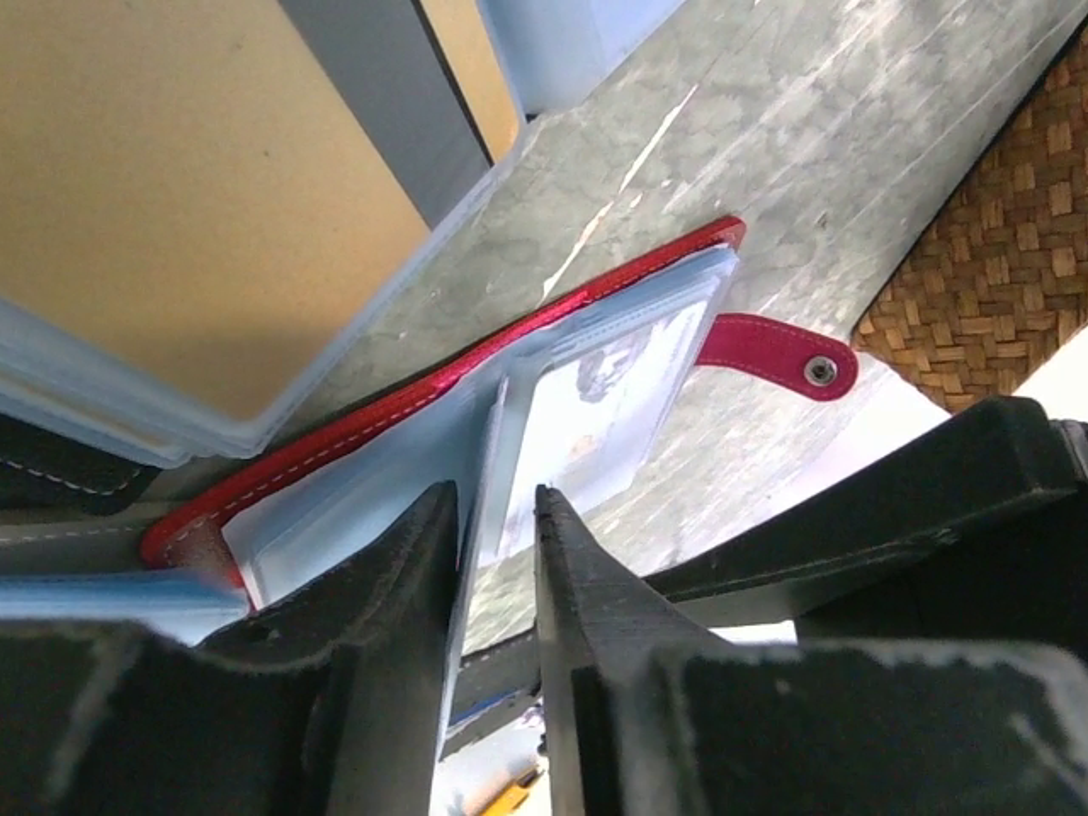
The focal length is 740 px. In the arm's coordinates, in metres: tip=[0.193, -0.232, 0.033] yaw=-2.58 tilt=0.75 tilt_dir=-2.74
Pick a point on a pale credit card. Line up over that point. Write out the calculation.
Pale credit card: at (578, 417)
Where the gripper would land: (442, 444)
Offset right in the image ~ 0.035 m
Offset up in the image ~ -0.019 m (as if seen from straight overhead; perspective puts the point's pixel above the landing spot)
Image right, in the arm's axes = (cos(yaw), sin(yaw)) = (cos(-2.58), sin(-2.58)) = (-0.846, -0.533)
Image up, in the arm's axes = (-sin(yaw), cos(yaw)) = (0.533, -0.846)
Move = offset right * image right + offset up * image up = 0.035 * (-0.846, -0.533) + (-0.019) * (0.533, -0.846) = (-0.040, -0.003) m
Goal = tip + move = (0.193, -0.232) + (-0.040, -0.003) = (0.153, -0.235) m
Distance to move = sqrt((-0.040)**2 + (-0.003)**2) = 0.040 m
Lined up before moving (within 0.02 m)? 0.040 >= 0.02, so no
